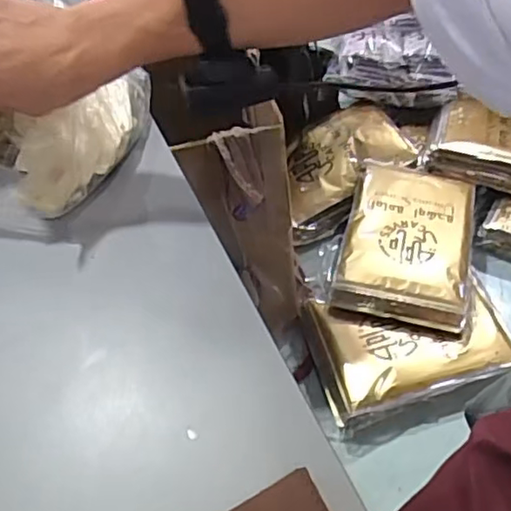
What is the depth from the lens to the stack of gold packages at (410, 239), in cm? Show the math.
Edge pixels: (428, 173), (395, 320)
Real span parallel to the image plane ≈ 29.7 cm
Span in the image = sqrt((428 - 395)^2 + (320 - 173)^2) = 151 px
Focal length ≈ 610 px
Depth = focal length * real span / span in the image = 610 * 29.7 / 151 = 120.0 cm
